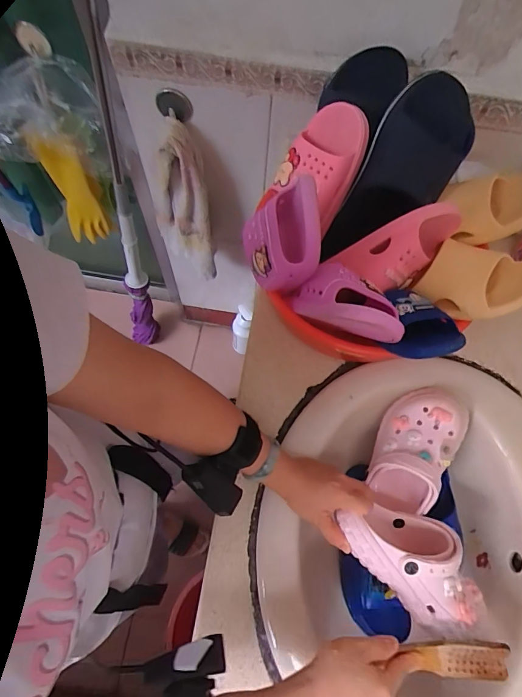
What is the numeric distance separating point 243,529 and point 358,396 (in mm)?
235

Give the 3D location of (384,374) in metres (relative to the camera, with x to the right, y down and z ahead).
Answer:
(0.180, 0.038, 0.576)

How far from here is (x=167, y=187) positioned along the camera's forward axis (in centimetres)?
74.5

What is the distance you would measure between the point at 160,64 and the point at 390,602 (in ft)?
2.777

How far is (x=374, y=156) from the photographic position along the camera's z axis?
1.593ft

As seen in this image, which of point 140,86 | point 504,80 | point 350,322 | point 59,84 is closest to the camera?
point 350,322

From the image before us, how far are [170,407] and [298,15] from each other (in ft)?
1.706

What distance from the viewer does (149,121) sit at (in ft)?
2.294

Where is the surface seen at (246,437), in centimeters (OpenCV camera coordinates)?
(-1.5, 9.6, 42.4)

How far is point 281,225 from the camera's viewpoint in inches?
19.70

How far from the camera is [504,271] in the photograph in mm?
487

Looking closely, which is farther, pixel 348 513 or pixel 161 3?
pixel 161 3

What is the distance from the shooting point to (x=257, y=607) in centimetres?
46.9

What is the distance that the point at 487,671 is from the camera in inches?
16.82

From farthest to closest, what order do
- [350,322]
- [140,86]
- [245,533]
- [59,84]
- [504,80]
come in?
[59,84], [140,86], [504,80], [245,533], [350,322]

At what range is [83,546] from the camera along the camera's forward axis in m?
0.240

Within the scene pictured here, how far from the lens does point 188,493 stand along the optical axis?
1.223 meters

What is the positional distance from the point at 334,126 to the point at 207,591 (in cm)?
58.6

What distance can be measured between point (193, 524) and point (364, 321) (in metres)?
1.036

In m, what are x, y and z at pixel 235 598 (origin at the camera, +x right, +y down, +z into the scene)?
(-0.031, 0.299, 0.472)

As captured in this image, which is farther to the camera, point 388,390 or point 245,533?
point 388,390

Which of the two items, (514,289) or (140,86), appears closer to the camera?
(514,289)

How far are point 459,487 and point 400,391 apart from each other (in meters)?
0.184
